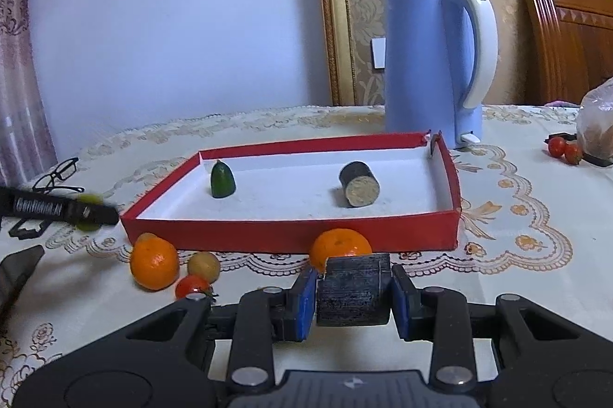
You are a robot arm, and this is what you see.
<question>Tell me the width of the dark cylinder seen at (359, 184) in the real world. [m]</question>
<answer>Roughly 0.032 m.</answer>
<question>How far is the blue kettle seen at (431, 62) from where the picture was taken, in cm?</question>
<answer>Roughly 42.2 cm.</answer>
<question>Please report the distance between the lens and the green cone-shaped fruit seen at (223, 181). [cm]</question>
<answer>Roughly 37.6 cm.</answer>
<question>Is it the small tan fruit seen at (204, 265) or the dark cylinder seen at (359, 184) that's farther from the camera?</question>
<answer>The dark cylinder.</answer>
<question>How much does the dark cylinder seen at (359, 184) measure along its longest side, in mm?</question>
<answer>Roughly 47 mm.</answer>
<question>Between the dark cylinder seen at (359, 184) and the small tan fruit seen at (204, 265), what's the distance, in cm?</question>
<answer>Roughly 15.7 cm.</answer>
